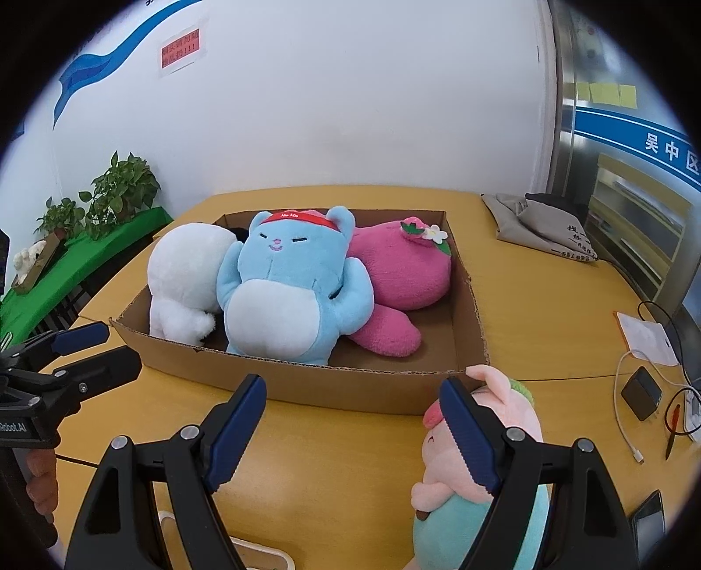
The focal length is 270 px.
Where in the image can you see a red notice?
(180, 52)

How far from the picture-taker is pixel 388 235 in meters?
0.330

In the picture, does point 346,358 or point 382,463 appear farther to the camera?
point 346,358

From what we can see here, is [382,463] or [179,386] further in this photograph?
[179,386]

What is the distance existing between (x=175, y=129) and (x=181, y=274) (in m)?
1.048

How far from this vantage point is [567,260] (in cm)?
50.0

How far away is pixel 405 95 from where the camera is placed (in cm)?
68.0

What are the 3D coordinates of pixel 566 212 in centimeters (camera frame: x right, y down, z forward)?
(64.4, -27.3, 58.9)

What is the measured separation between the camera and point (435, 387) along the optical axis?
0.717 feet

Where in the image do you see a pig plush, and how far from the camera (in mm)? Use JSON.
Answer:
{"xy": [460, 478], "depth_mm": 134}

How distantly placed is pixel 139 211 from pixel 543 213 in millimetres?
1617

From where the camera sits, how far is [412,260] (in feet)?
1.030

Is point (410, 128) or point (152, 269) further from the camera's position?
point (410, 128)

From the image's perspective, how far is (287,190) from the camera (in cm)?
90.8

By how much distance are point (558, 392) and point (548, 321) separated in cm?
13.9

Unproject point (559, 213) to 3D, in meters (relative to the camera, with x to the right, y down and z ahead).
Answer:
(0.601, -0.262, 0.581)

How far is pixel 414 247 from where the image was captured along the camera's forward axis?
12.34 inches

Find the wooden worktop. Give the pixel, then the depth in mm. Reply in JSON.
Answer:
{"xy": [350, 460], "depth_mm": 225}

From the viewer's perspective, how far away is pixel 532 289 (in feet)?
1.371

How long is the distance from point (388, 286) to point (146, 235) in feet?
4.210
